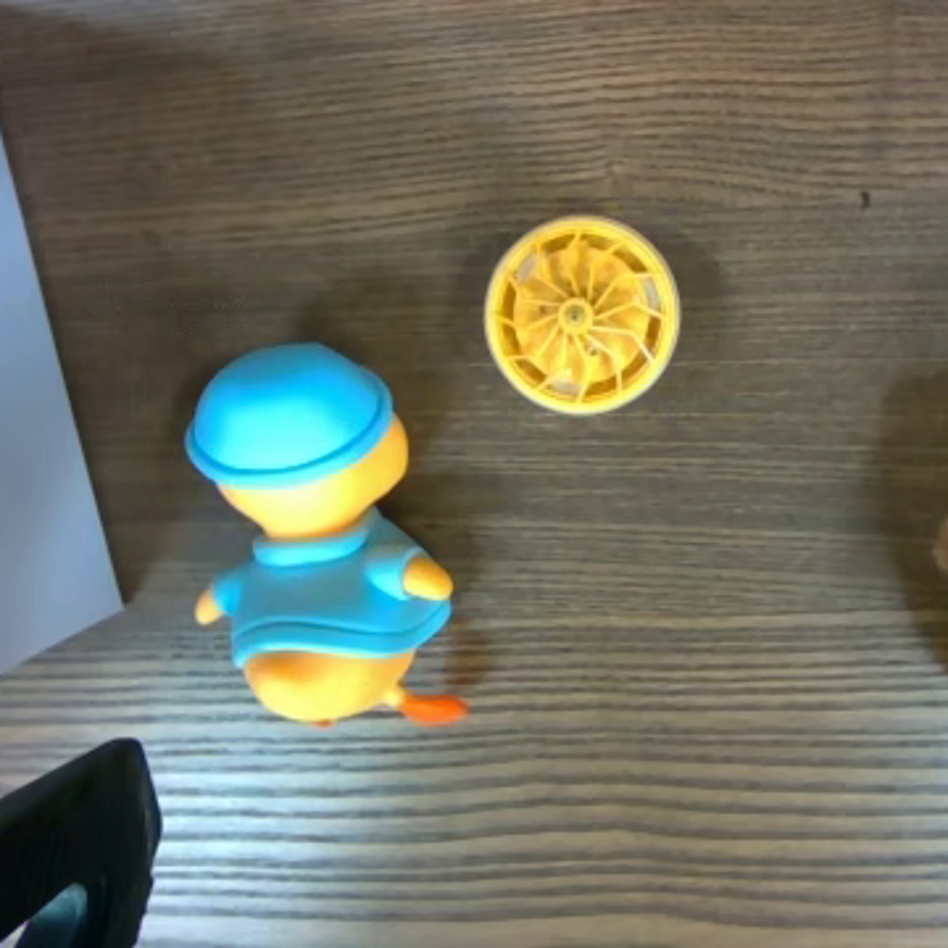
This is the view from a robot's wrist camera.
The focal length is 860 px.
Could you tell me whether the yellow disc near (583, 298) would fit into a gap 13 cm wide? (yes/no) Yes
